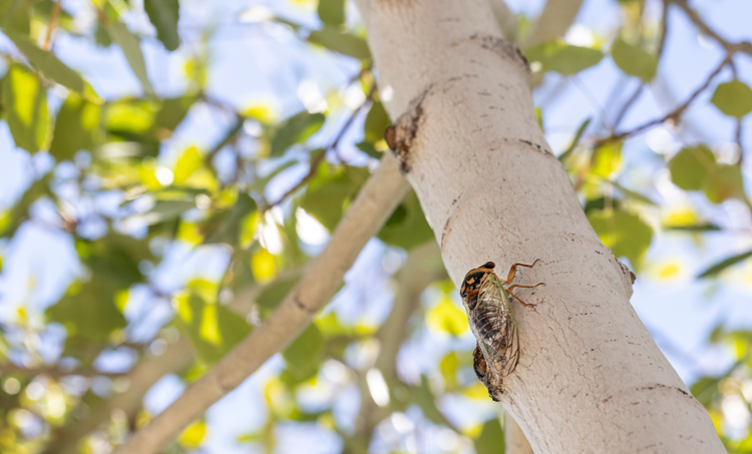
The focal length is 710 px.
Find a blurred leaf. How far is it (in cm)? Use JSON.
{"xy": [88, 309], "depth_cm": 37.8}
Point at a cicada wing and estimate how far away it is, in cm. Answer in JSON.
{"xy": [501, 328], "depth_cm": 14.6}
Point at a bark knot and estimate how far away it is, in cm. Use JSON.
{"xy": [407, 131], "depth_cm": 18.2}
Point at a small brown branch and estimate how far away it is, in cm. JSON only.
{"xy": [670, 114], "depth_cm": 24.8}
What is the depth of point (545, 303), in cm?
14.4
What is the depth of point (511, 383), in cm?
14.6
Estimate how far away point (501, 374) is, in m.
0.147
